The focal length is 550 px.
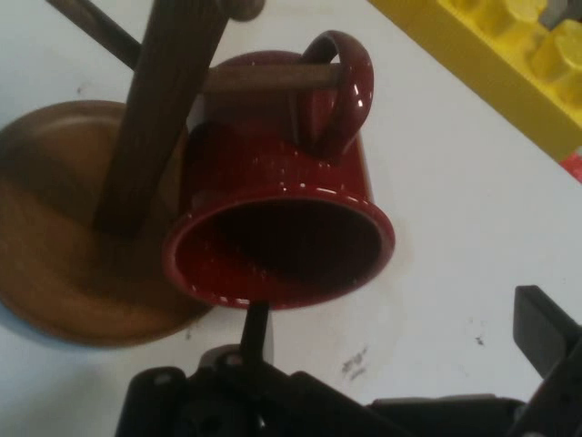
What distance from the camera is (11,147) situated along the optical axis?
0.29 meters

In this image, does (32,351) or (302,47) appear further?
(302,47)

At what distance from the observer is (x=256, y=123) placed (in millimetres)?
224

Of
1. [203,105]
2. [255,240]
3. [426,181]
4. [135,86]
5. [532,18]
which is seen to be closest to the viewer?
[135,86]

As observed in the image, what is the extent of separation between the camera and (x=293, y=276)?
27.1 cm

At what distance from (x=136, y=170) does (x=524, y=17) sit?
26.71 inches

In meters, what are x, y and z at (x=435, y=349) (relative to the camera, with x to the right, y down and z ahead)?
(0.094, 0.087, 0.364)

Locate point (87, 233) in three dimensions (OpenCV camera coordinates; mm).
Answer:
(-108, 8, 292)

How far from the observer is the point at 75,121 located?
0.31 meters

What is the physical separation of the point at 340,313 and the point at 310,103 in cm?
16.6

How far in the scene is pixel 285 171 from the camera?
0.20m

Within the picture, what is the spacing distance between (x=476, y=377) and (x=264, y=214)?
0.623ft

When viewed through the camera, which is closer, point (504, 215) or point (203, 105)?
point (203, 105)

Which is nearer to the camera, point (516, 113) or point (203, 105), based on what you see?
point (203, 105)

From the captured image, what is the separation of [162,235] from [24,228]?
2.72 inches

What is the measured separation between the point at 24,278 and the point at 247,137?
5.53 inches

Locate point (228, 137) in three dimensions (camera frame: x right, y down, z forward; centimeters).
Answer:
(-2.6, -3.2, 22.3)

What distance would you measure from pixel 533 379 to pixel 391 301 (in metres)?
0.12

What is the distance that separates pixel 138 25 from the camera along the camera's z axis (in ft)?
1.27

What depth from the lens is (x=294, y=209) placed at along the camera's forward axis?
0.29 meters

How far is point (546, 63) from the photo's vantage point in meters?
0.76

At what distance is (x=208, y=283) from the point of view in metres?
0.25

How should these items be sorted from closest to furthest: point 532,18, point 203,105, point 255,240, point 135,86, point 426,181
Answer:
point 135,86, point 203,105, point 255,240, point 426,181, point 532,18
